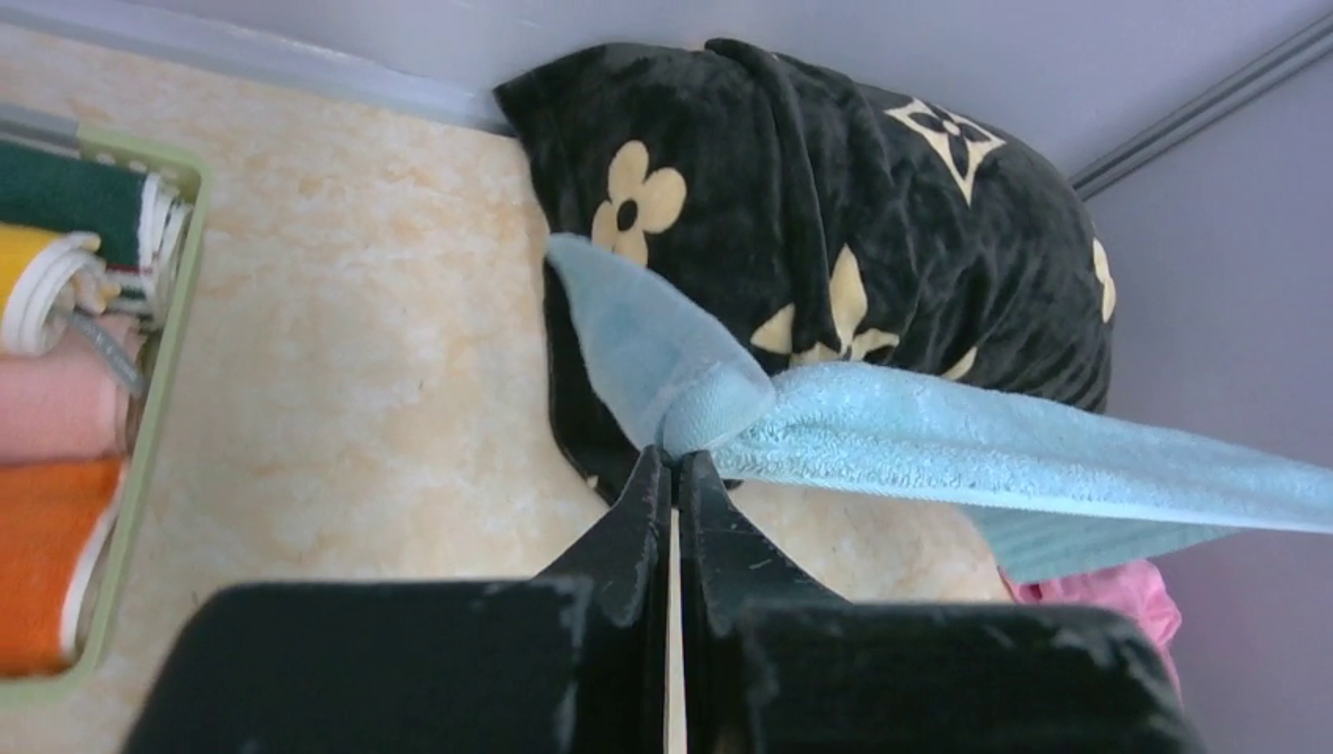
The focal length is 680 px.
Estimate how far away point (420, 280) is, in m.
0.527
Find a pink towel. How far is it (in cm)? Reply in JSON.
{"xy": [62, 393], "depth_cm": 32.6}
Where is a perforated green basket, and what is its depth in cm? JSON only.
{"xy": [52, 132], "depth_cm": 36.3}
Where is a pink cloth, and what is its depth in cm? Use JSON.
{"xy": [1126, 588], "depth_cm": 69.1}
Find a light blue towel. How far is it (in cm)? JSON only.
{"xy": [1035, 479], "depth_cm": 19.5}
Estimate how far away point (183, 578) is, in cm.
38.5
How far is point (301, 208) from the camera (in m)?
0.501
